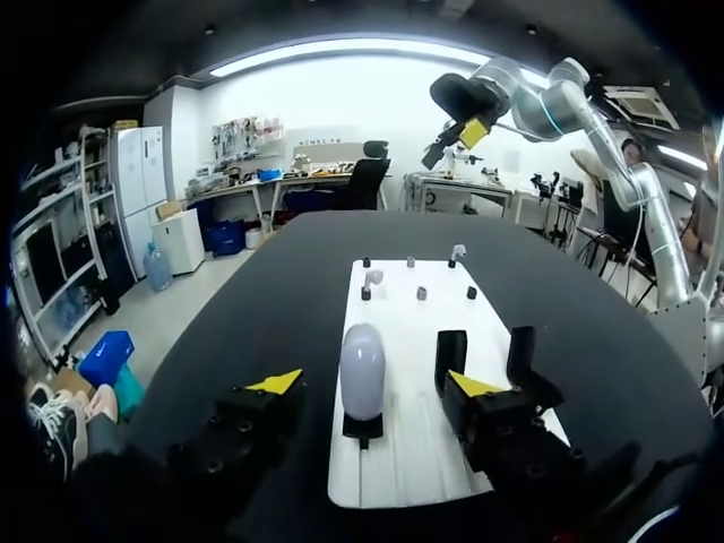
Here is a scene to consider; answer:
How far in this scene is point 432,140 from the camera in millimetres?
2582

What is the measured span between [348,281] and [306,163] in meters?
2.92

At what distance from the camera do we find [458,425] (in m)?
0.09

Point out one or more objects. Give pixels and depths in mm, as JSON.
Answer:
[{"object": "case", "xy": [362, 371], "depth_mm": 112}]

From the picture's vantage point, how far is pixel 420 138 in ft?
8.46

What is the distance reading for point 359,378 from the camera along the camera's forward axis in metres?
0.11

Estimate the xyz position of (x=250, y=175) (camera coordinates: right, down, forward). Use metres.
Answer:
(-1.692, -1.442, 2.590)

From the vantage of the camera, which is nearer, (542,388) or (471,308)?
(542,388)

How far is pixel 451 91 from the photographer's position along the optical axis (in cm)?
26.4

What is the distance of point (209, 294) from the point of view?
1.64 meters

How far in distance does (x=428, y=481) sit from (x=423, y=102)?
11.034 ft

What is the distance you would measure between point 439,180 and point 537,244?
1843mm

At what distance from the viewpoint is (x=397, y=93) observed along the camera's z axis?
230.3 cm

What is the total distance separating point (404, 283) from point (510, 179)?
10.051 feet

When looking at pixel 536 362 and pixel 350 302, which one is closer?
pixel 536 362

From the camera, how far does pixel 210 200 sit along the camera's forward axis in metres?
2.50

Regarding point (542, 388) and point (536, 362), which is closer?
point (542, 388)

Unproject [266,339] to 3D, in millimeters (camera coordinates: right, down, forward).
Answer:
(-108, 53, 207)
